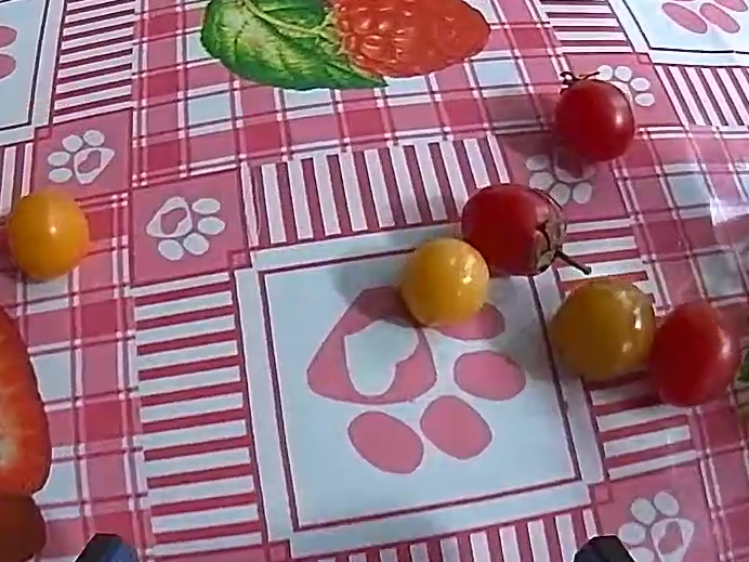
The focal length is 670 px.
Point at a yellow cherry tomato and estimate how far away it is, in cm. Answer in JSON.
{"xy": [49, 227], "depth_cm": 14.4}
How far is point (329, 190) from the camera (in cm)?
16.5
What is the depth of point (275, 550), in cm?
14.0
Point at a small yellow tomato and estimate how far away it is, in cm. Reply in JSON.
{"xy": [445, 282], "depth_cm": 14.1}
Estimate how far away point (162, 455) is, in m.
0.146
